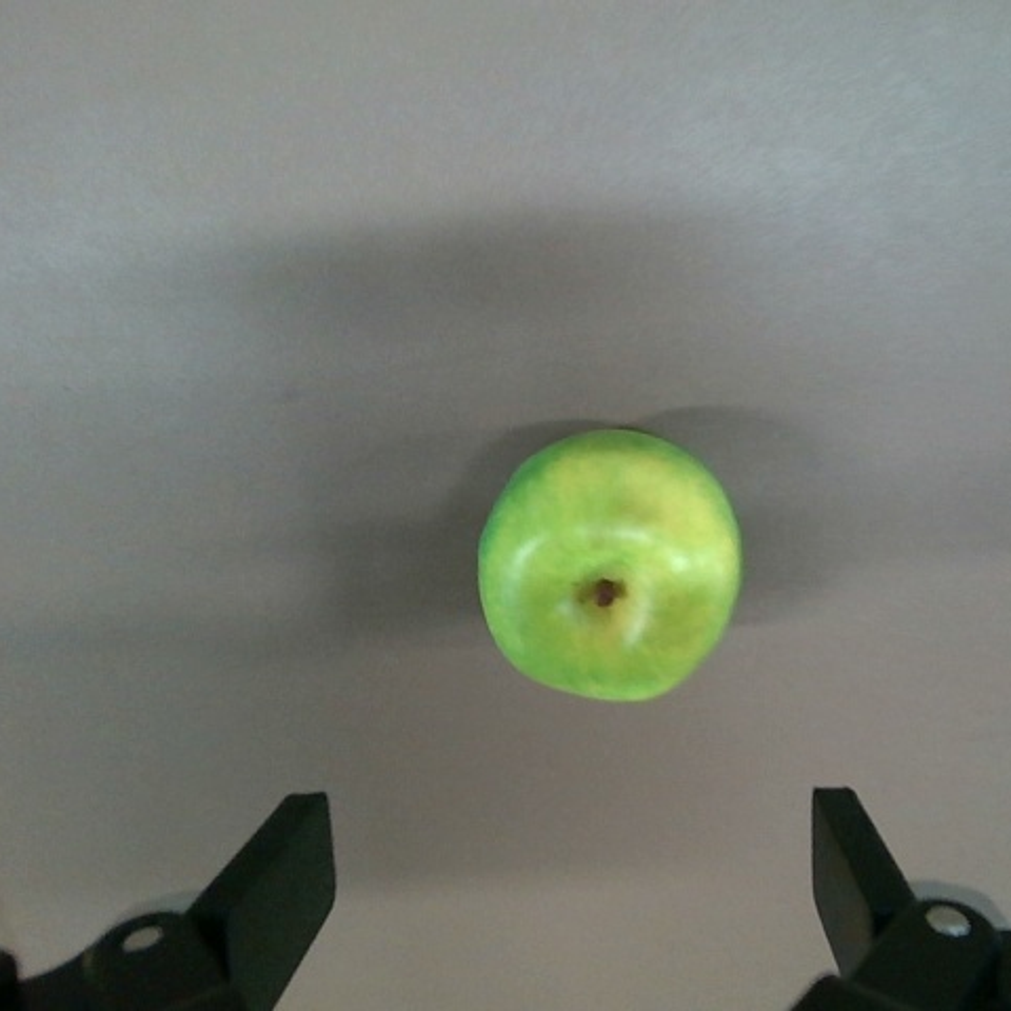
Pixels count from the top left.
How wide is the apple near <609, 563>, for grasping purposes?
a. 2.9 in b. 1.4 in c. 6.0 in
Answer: a
